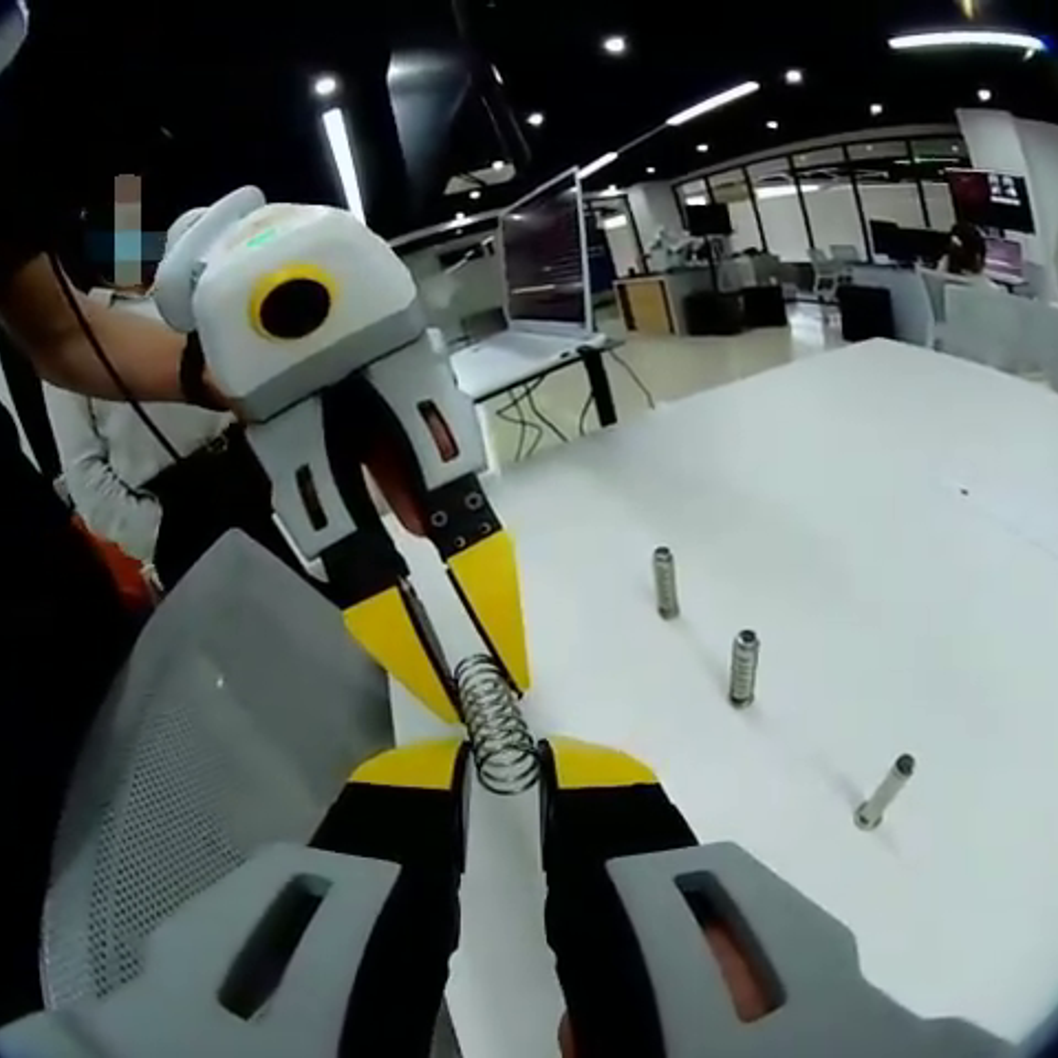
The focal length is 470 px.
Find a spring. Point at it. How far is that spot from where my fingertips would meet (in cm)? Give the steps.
Where the fingertips would meet: pixel (508, 751), depth ≈ 12.5 cm
Spring: pixel (503, 743), depth ≈ 11.4 cm
Forward = object depth - fingertip depth = 11.4 - 12.5 = -1.1 cm
Right of the fingertips ≈ -0.2 cm
Down from the fingertips ≈ -0.8 cm
Distance = sqrt(forward^2 + right^2 + down^2) = sqrt((-1.1)^2 + (-0.2)^2 + (-0.8)^2) = 1.4 cm
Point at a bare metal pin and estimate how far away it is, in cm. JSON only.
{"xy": [664, 571], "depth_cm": 30.7}
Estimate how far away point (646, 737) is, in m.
0.253
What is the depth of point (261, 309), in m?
0.111
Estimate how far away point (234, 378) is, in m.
0.130
